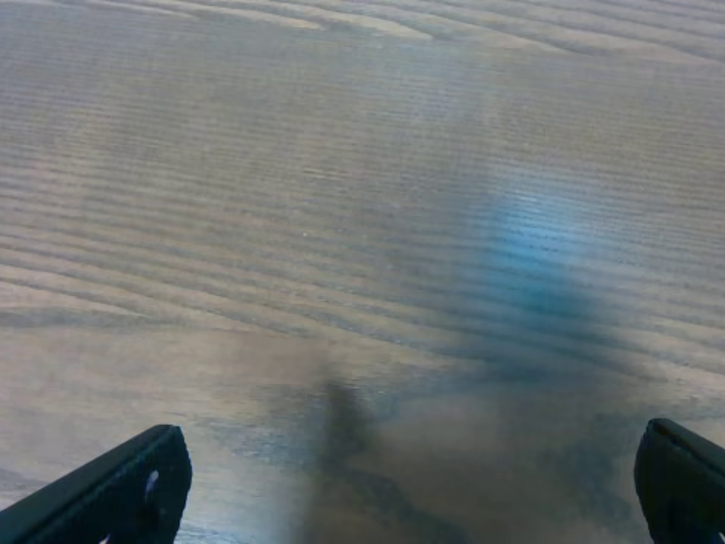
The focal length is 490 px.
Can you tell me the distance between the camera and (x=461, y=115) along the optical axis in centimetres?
24.0

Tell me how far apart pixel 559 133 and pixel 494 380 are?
12.8 cm

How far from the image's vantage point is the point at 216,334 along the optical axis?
0.643 feet

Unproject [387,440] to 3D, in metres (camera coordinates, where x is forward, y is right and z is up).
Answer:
(0.172, 0.009, -0.059)

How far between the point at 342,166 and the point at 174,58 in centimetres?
12.1

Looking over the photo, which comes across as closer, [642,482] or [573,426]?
[642,482]

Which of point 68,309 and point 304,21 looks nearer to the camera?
point 68,309

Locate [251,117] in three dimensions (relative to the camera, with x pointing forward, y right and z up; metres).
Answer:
(0.249, -0.055, 0.077)

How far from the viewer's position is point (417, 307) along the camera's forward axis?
195 mm

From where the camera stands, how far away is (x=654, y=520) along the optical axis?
0.08 metres

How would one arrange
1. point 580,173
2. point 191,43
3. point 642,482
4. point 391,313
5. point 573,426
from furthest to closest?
1. point 191,43
2. point 580,173
3. point 391,313
4. point 573,426
5. point 642,482

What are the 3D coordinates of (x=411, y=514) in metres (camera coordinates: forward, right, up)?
(0.161, 0.016, -0.080)

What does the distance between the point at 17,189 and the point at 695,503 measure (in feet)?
0.91

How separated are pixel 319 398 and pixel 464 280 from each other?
74 millimetres

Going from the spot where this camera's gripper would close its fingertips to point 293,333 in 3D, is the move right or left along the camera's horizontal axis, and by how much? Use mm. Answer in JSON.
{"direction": "left", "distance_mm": 33}

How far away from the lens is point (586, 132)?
0.23m

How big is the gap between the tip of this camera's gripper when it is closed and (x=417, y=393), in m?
0.09

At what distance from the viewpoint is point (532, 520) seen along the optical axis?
0.16m

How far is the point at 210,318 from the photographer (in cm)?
20.0

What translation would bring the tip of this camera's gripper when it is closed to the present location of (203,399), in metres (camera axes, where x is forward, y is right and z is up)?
(0.090, -0.065, -0.013)

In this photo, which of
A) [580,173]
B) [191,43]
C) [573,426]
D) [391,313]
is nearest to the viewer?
[573,426]

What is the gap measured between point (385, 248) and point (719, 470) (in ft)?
0.50

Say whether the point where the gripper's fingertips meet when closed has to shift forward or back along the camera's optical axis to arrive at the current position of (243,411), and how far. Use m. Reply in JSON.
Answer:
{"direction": "forward", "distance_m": 0.086}

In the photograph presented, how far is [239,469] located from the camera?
0.565 feet

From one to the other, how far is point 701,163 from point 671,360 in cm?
10.3

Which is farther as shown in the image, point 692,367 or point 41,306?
point 41,306

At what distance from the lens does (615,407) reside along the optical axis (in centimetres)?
17.1
